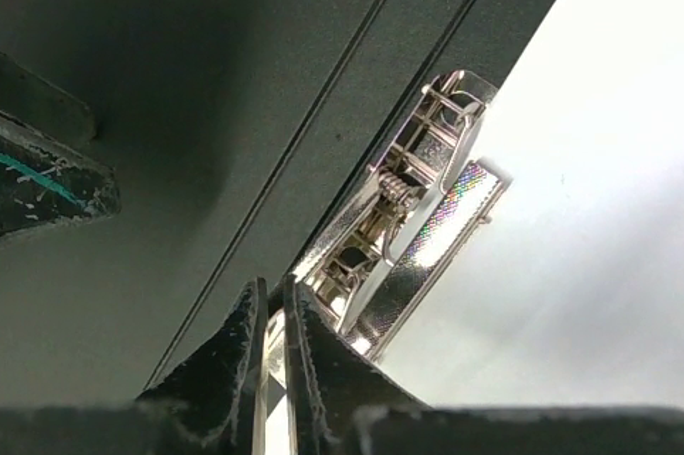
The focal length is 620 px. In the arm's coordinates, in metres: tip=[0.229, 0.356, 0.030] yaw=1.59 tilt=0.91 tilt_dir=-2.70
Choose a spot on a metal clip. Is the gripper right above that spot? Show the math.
Metal clip: at (410, 217)
Spot straight below the gripper: (318, 280)
Gap right in the picture: about 0.026 m
Gap up in the picture: about 0.018 m
Picture right, in the arm's axes = (cos(yaw), sin(yaw)) = (cos(1.59), sin(1.59)) = (-0.019, 1.000)
Picture up, in the arm's axes = (-sin(yaw), cos(yaw)) = (-1.000, -0.019)
Move = gap right * picture right + gap up * picture up = 0.026 * (-0.019, 1.000) + 0.018 * (-1.000, -0.019) = (-0.018, 0.026) m
New position = tip + move = (0.229, 0.356) + (-0.018, 0.026) = (0.211, 0.382) m
Length of the move = sqrt((-0.018)^2 + 0.026^2) = 0.032 m
Lined up (within 0.02 m)? 0.032 >= 0.02, so no
